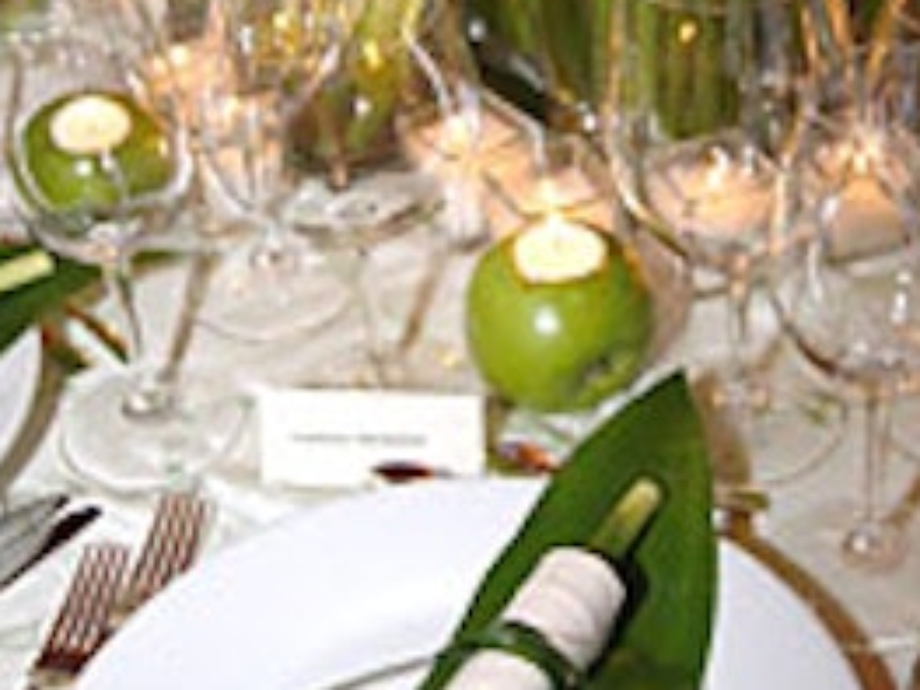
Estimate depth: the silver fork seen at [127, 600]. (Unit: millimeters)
Approximately 975 millimeters.

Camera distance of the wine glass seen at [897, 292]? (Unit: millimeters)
Roughly 974 millimeters from the viewpoint.

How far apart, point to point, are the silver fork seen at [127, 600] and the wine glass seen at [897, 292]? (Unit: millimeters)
253 millimeters

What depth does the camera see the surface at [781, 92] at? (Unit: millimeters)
Around 1047 millimeters.

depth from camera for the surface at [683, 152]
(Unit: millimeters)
Depth: 1034 millimeters.

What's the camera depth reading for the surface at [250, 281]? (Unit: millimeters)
Looks like 1142 millimeters.

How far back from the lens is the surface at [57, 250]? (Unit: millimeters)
The camera is 1071 millimeters from the surface at [57, 250].

